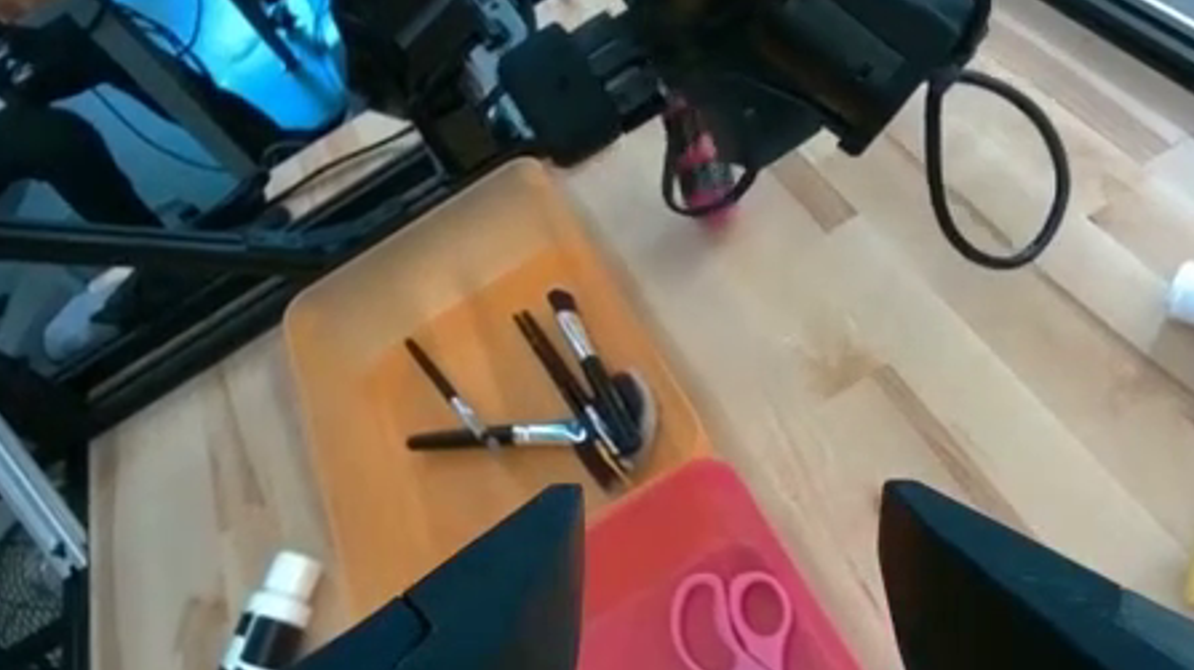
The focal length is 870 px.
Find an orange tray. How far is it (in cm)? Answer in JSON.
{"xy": [436, 289], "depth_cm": 58.6}
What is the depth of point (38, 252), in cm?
52.9
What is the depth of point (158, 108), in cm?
152.7
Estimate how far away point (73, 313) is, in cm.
69.8
